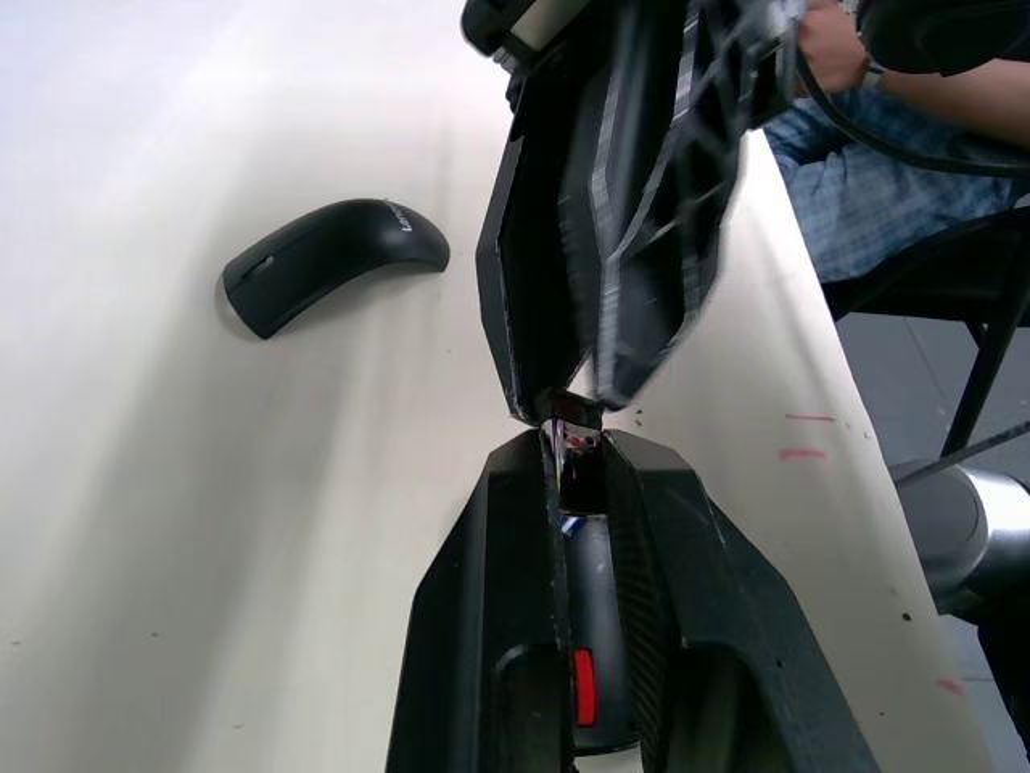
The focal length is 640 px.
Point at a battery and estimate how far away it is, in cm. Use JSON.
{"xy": [567, 467], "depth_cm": 9.1}
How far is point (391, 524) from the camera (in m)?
0.24
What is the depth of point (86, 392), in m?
0.27
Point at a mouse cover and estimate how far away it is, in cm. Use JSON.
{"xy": [330, 260], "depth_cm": 29.9}
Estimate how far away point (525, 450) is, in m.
0.09
